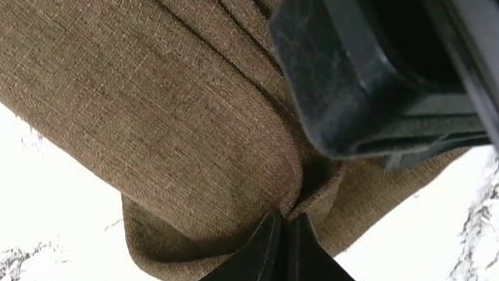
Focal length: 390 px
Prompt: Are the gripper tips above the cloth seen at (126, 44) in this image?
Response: No

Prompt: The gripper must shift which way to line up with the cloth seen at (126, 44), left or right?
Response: Left

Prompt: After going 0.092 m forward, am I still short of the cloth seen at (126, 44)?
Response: No

